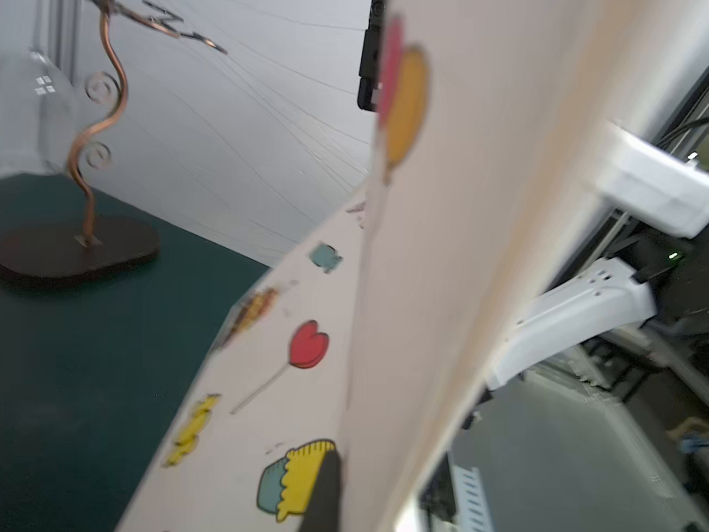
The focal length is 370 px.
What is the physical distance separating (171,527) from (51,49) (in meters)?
0.792

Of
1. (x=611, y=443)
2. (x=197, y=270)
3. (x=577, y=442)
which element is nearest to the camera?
(x=197, y=270)

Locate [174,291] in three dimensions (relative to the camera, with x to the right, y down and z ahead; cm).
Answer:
(-27.2, 3.5, 54.6)

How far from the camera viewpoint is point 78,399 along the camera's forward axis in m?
0.363

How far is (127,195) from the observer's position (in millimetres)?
728

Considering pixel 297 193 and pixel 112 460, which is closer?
pixel 112 460

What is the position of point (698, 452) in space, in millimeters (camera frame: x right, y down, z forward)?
(1027, 522, 1121)

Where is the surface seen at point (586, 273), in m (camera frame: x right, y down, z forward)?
(0.278, 0.008, 0.447)

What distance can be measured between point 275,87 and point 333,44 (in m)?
0.120

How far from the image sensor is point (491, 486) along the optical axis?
504 millimetres

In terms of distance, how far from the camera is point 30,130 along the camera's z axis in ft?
1.117

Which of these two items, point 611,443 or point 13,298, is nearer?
point 13,298

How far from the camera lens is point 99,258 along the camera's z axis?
511mm

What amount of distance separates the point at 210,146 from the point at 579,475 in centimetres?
82.8

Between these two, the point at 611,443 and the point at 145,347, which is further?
the point at 611,443

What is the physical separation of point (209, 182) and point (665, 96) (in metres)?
0.799

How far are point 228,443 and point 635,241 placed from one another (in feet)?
1.576

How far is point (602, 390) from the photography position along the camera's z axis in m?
0.896

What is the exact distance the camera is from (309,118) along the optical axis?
65.0 cm

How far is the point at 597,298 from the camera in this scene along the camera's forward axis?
416 millimetres

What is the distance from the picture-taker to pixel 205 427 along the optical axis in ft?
0.581

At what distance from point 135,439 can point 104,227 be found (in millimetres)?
352

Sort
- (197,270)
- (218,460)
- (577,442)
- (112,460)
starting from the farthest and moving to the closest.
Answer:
(577,442), (197,270), (112,460), (218,460)
